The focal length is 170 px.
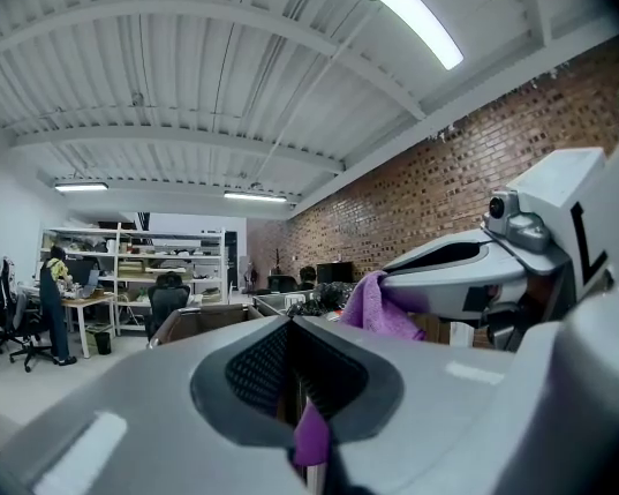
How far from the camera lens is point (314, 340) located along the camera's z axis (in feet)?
0.279

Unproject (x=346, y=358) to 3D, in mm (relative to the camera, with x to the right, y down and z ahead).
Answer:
(16, 45, 65)

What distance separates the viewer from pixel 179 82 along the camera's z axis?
1210mm

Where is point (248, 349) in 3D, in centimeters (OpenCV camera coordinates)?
(-2.5, 4.4, 6.7)

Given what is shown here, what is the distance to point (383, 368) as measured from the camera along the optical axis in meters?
0.058

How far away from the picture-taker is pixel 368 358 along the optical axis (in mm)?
63

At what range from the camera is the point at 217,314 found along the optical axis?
0.774 meters

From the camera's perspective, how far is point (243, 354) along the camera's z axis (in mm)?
64

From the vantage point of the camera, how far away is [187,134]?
1.981 m

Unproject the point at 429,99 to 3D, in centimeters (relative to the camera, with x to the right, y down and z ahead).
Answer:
(169.9, -191.6, 165.5)

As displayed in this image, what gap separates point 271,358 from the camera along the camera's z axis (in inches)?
3.36

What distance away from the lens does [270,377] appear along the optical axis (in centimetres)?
8.4

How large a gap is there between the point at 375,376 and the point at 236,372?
0.173 feet
